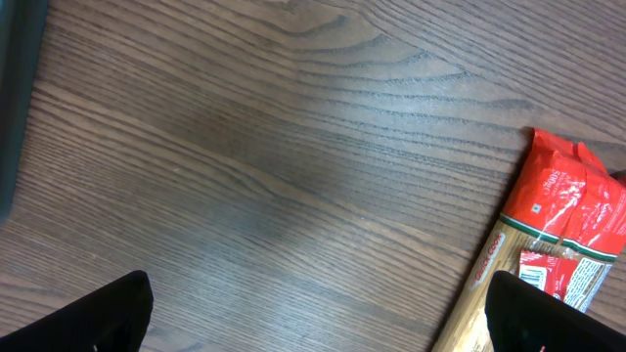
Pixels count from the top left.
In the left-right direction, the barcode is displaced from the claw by 15 centimetres to the right.
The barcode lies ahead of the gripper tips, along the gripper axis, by 9 centimetres.
